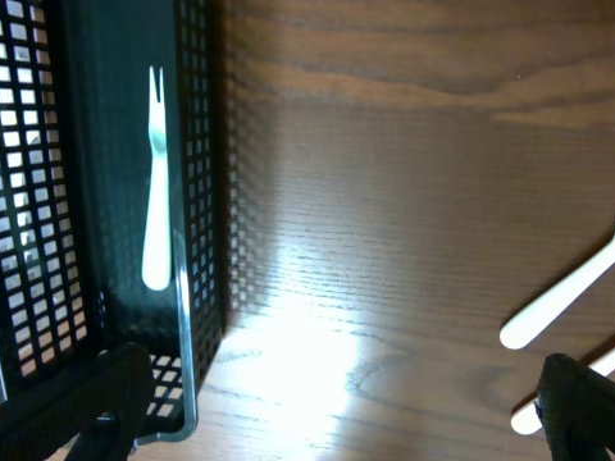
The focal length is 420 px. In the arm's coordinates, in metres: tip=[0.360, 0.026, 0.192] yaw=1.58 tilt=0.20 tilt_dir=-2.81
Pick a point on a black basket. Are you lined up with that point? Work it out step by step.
Black basket: at (45, 62)
Where the gripper would land: (362, 208)
Error right in the picture ≈ -0.202 m
Error up in the picture ≈ 0.095 m
Picture right, in the arm's axes = (cos(yaw), sin(yaw)) = (cos(1.58), sin(1.58)) = (-0.009, 1.000)
Picture up, in the arm's axes = (-sin(yaw), cos(yaw)) = (-1.000, -0.009)
Move = error right × picture right + error up × picture up = -0.202 × (-0.009, 1.000) + 0.095 × (-1.000, -0.009) = (-0.093, -0.203) m
Goal = tip + move = (0.360, 0.026) + (-0.093, -0.203) = (0.267, -0.177) m
Distance to move = √((-0.093)² + (-0.203)²) = 0.223 m
Lined up (within 0.02 m)? 0.223 ≥ 0.02, so no
